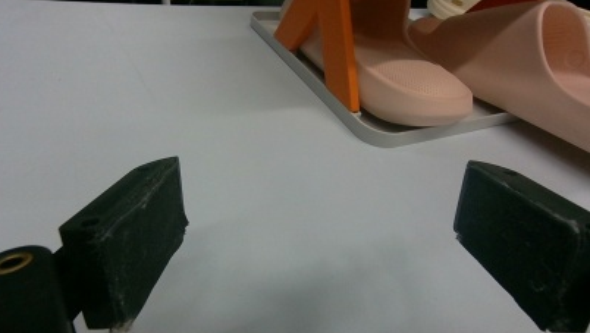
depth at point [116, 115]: 207 millimeters.
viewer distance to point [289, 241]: 154 millimeters.
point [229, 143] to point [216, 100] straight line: 52 millimeters.
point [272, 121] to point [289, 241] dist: 103 millimeters.
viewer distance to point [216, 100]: 238 millimeters.
